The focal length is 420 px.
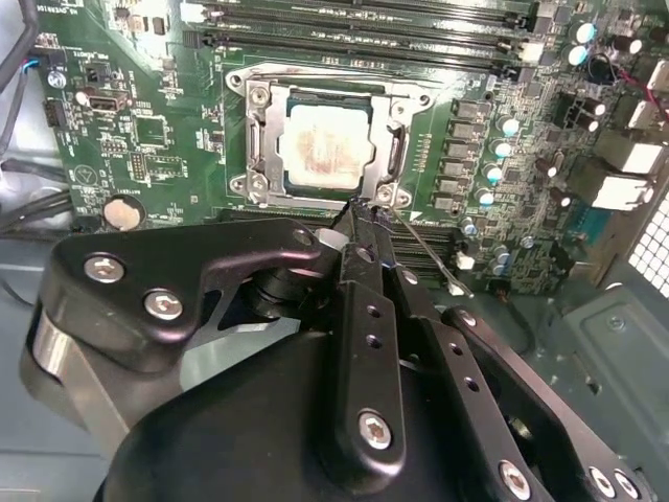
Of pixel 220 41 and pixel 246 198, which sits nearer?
pixel 220 41

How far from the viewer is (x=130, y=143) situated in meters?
0.219

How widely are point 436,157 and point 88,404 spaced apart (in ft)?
0.651

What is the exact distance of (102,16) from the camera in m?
0.186

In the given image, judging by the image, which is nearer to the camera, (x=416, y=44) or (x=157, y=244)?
(x=157, y=244)

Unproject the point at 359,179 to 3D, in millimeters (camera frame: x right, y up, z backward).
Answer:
(14, 37, -222)

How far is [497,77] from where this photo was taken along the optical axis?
7.93 inches

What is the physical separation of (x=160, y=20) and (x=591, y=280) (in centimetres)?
26.4

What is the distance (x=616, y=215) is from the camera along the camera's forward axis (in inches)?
8.85

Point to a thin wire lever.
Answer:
(438, 263)

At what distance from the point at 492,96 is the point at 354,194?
0.280 feet

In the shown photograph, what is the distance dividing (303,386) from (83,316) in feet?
0.123

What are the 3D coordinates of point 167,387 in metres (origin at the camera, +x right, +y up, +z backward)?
(-0.027, -0.023, -0.068)

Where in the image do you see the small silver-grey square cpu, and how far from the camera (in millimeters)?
(325,145), 212 millimeters

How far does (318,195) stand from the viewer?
0.231 m

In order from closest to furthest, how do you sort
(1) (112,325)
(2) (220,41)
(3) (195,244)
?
(1) (112,325)
(3) (195,244)
(2) (220,41)

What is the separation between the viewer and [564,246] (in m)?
0.248

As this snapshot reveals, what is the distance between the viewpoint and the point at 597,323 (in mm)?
208

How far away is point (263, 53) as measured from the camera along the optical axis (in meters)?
0.194

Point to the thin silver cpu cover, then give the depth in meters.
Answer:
[264,141], 0.212 meters
